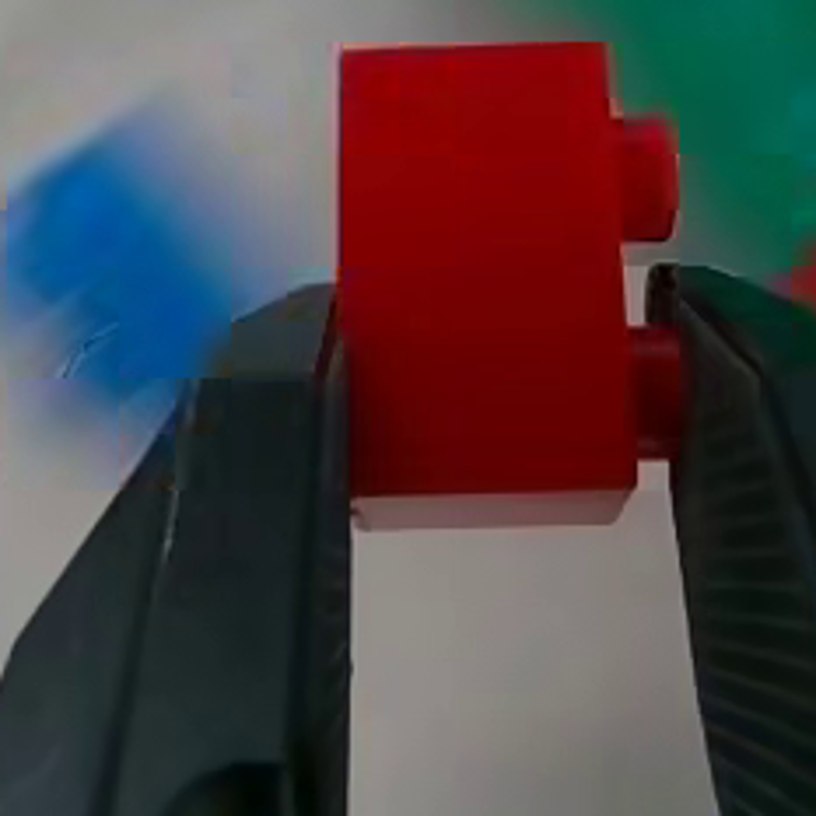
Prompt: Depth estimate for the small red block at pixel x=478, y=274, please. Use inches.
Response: 3.7

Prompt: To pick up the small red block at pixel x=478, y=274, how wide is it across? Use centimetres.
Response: 1.9

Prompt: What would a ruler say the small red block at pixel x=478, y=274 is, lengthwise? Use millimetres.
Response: 34

